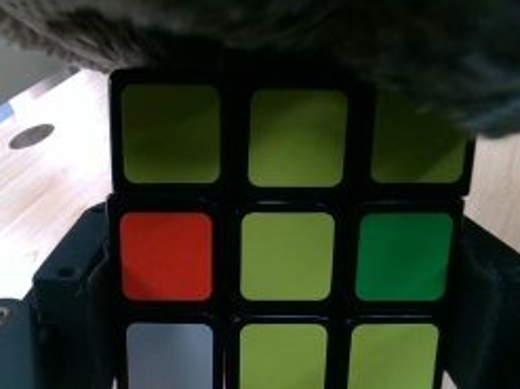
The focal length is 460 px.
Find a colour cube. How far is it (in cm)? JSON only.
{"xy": [291, 177], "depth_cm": 7.8}
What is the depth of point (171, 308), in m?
0.08
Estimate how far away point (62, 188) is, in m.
0.37
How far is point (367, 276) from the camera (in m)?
0.08
